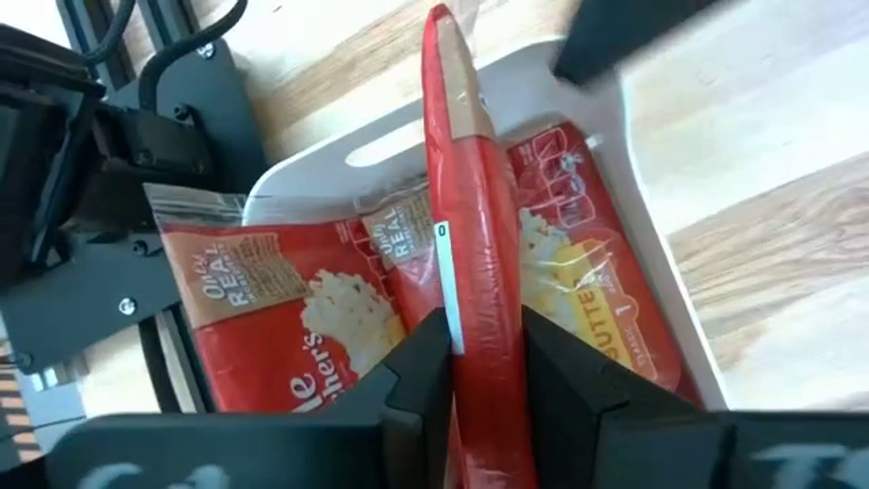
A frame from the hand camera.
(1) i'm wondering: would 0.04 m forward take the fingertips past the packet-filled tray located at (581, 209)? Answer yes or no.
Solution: No.
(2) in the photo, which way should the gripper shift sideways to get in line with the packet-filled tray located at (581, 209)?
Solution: right
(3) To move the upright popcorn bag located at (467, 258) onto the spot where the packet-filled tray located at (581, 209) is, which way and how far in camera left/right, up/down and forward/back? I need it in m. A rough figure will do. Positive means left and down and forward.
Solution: (-0.06, -0.02, 0.10)
